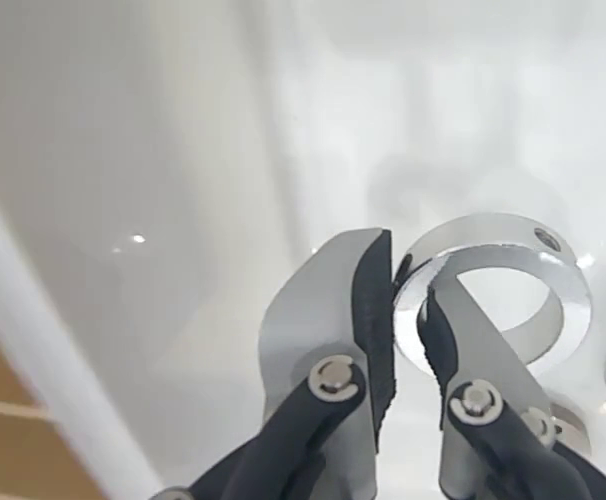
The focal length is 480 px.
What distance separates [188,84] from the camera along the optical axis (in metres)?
0.161

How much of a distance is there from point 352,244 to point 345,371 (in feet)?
0.125

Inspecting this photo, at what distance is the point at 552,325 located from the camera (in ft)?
0.392

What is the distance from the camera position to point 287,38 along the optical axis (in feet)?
0.473

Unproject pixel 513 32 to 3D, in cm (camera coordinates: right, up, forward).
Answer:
(5.6, 5.9, 12.2)

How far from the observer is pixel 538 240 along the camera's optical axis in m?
0.105

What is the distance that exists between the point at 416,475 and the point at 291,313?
172mm

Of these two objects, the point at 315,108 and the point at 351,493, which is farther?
the point at 315,108

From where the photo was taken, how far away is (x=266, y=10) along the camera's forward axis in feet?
0.467

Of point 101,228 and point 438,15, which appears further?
point 101,228

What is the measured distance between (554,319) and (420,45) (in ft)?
0.277

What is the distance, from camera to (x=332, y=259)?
0.115m

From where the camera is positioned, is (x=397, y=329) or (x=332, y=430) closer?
(x=332, y=430)

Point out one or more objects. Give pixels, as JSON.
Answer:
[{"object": "silver metal ring", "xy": [525, 274]}]

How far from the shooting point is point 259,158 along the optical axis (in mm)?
167

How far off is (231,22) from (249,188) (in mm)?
52

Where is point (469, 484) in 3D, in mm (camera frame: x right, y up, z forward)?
(29, -43, 80)

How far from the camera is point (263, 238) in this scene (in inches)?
7.21
